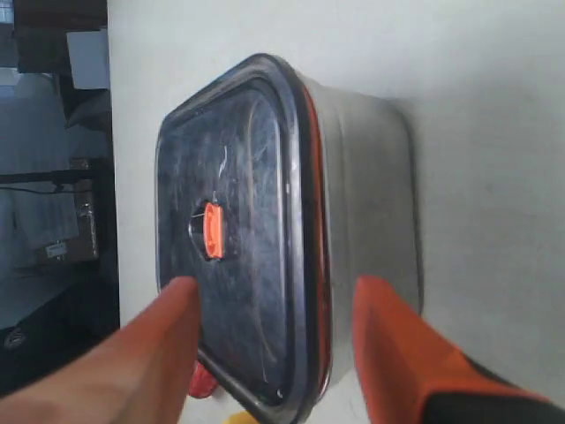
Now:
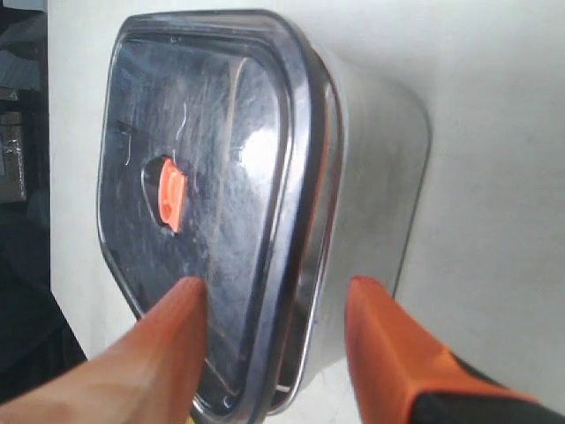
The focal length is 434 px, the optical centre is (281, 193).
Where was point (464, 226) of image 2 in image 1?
[448, 257]
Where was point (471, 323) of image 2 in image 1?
[464, 344]
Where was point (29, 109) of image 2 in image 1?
[98, 175]
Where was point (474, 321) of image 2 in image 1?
[466, 342]
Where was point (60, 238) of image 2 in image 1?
[127, 291]
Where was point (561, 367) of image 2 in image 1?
[537, 377]
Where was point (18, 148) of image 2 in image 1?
[90, 211]
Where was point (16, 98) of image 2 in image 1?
[87, 167]
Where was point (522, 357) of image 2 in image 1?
[506, 371]
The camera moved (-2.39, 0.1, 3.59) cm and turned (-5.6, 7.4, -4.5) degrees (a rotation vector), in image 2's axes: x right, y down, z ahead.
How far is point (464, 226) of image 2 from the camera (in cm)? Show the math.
Match in image 1: (448, 257)
Lens distortion: small
Corrected for the turn = (448, 257) rotated by (5.6, -7.4, 4.5) degrees = (381, 223)
Shift in x = 381 - 464 = -83 px
Pixels from centre = 381 - 281 = 100 px
Depth = (focal length * move right - pixels from centre * move ahead) / shift = (434 * (-2.39) - 100 * 3.59) / (-83) = (-1037.26 - 359) / (-83) = -1396.26 / (-83) = 16.8 cm
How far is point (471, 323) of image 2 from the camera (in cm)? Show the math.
Match in image 1: (464, 344)
Lens distortion: small
Corrected for the turn = (464, 344) rotated by (5.6, -7.4, 4.5) degrees = (387, 303)
Shift in x = 387 - 471 = -84 px
Pixels from centre = 387 - 281 = 106 px
Depth = (focal length * move right - pixels from centre * move ahead) / shift = (434 * (-2.39) - 106 * 3.59) / (-84) = (-1037.26 - 380.54) / (-84) = -1417.8 / (-84) = 16.9 cm
